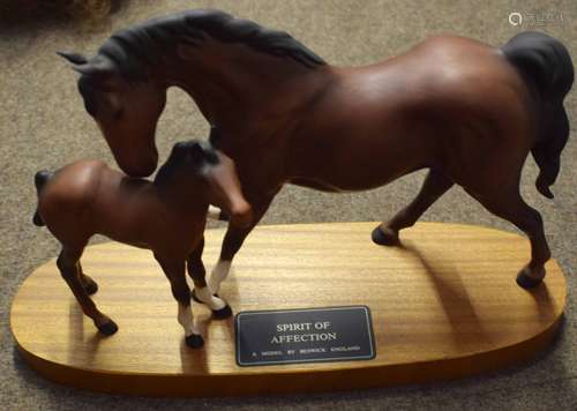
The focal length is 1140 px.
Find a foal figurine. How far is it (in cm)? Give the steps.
Position in the image: (142, 222)
Edge pixels: (34, 219), (248, 219)
Apparent size = 248 - 34 = 214 px
Real size ≈ 10.4 cm
Distance = focal length × real size / apparent size = 1140 × 10.4 / 214 = 55.4 cm
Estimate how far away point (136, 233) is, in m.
0.555
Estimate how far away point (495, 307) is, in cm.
64.8
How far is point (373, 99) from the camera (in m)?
0.557
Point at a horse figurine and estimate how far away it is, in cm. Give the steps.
Position in the image: (341, 114)
Edge pixels: (81, 83), (566, 139)
Apparent size = √((566 - 81)² + (139 - 83)²) = 488 px
Real size ≈ 23.8 cm
Distance = focal length × real size / apparent size = 1140 × 23.8 / 488 = 55.6 cm
